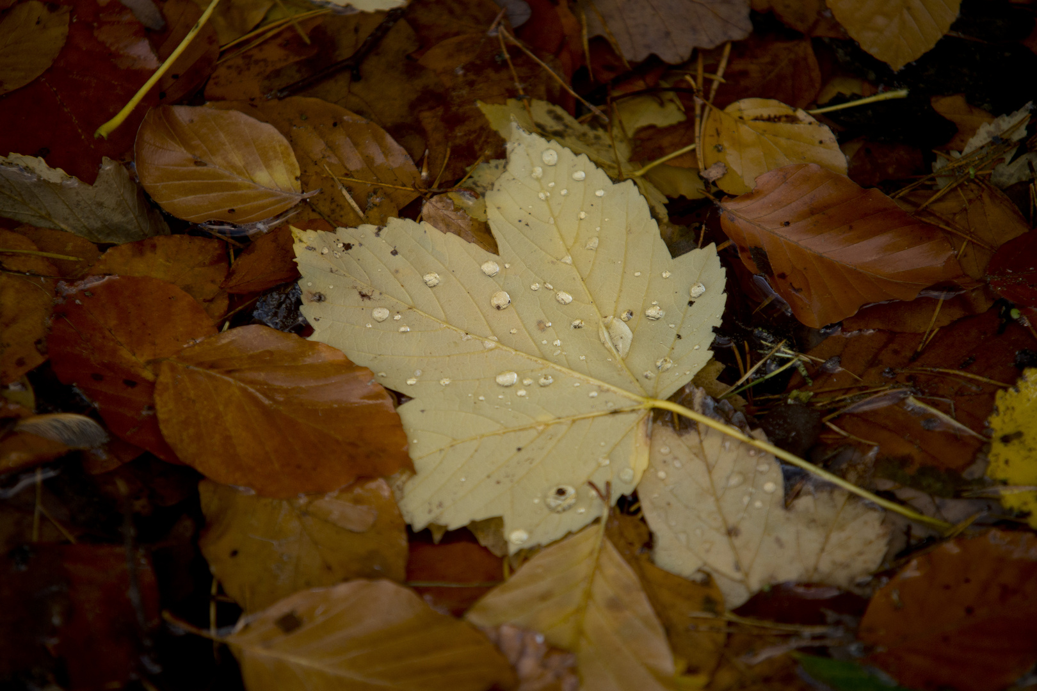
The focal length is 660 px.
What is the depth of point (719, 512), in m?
0.17
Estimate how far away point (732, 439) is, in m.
0.17
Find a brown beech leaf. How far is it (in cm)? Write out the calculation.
Pixel: (277, 414)
Edge pixels: (157, 388), (406, 441)
Apparent size = √((406 - 157)² + (441 - 388)²) = 255 px
Physical size ≈ 6.5 cm
Depth = focal length × physical size / apparent size = 660 × 6.5 / 255 = 16.8 cm
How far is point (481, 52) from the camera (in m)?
0.22
